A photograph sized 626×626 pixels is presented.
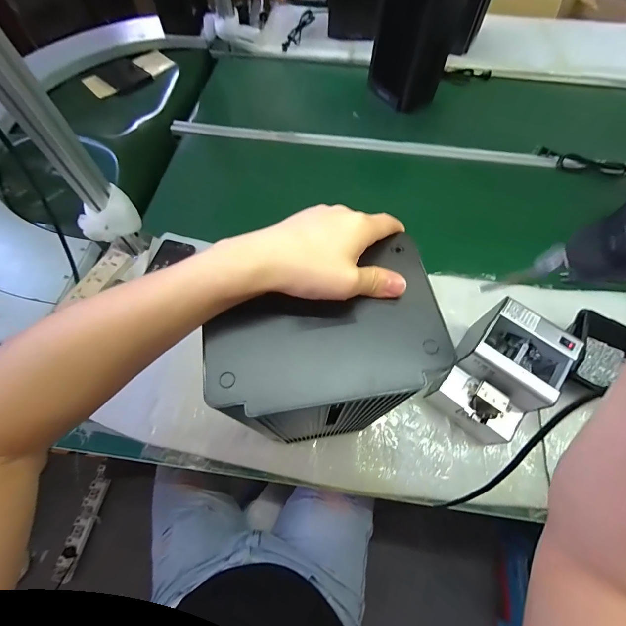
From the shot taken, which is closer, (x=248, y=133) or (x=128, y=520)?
(x=248, y=133)

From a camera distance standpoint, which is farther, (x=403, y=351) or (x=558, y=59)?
(x=558, y=59)

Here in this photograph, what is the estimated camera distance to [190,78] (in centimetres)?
111.1

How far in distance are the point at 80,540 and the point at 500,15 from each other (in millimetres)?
2557

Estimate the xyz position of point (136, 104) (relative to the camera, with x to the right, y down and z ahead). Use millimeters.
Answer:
(-568, -669, 1015)

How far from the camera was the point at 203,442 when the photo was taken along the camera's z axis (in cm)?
53.9

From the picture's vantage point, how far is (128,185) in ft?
2.66

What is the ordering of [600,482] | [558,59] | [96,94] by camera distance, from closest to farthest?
[600,482]
[96,94]
[558,59]

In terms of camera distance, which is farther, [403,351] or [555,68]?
[555,68]

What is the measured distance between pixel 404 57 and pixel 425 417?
97.5cm

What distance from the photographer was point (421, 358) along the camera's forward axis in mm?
242

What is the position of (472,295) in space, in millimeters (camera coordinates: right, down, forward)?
(342, -38, 679)

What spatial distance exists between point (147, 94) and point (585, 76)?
4.569 ft

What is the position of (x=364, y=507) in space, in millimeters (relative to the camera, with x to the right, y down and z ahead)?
(100, 376, 612)

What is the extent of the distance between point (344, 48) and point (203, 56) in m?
0.51

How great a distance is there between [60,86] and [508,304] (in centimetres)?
143.5

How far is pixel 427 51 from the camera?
0.86m

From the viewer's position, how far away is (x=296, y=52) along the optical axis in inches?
43.13

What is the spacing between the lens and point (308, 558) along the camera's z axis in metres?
0.55

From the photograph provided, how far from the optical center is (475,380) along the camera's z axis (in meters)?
0.50

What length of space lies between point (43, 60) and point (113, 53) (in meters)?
0.29

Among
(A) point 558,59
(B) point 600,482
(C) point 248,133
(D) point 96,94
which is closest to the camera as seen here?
(B) point 600,482

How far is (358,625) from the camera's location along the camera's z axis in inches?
20.78
